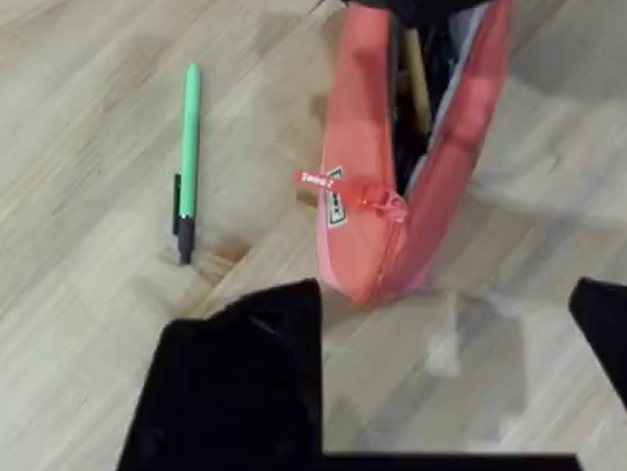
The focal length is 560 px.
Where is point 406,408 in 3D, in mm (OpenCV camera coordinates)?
(63, 117, 377)

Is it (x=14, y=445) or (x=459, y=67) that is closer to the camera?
(x=459, y=67)

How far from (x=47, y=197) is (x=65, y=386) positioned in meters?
0.131

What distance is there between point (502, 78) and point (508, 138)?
0.076 m

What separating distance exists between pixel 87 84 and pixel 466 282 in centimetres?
30.7

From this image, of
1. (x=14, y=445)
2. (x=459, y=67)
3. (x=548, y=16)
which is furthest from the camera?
(x=548, y=16)

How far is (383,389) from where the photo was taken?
1.242 feet

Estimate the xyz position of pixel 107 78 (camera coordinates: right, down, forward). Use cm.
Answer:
(-15.0, -11.4, 41.6)

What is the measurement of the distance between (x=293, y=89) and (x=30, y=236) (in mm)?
213

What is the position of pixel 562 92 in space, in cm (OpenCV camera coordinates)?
(18.5, -10.6, 42.0)

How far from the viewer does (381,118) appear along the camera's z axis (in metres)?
0.330

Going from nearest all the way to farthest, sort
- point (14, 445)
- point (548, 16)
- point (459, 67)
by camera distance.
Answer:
point (459, 67) < point (14, 445) < point (548, 16)

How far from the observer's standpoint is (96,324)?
1.257 feet

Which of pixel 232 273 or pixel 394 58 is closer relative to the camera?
pixel 394 58

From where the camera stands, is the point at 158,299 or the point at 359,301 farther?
the point at 158,299

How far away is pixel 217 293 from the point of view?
1.274 ft

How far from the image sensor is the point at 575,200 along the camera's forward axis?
0.405 m

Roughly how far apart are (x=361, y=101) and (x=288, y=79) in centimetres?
9.3

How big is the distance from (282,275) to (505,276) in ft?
0.514

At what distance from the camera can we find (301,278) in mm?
391

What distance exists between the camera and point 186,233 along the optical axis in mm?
387

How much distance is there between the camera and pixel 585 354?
1.265 ft

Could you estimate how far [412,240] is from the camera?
12.88 inches
